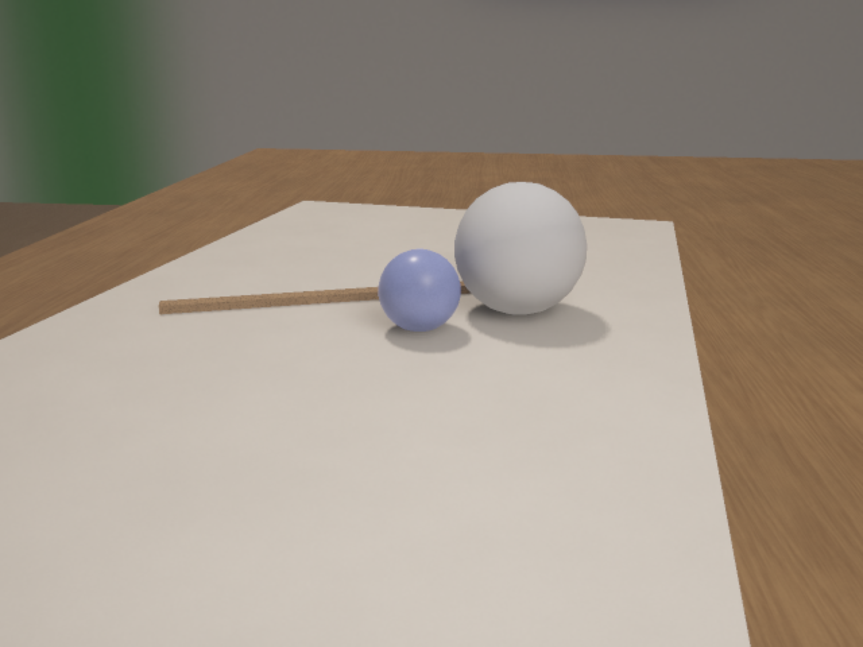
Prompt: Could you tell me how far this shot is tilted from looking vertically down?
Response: 71°

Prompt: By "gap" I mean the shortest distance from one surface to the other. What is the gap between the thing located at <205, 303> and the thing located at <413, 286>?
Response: 0.03 meters

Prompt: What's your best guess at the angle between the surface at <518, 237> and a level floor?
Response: 66°

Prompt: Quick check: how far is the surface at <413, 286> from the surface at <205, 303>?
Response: 0.12 meters

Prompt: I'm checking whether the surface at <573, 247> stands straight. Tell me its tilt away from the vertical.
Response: 12°

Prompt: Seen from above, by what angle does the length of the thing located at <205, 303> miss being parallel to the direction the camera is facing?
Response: 76°

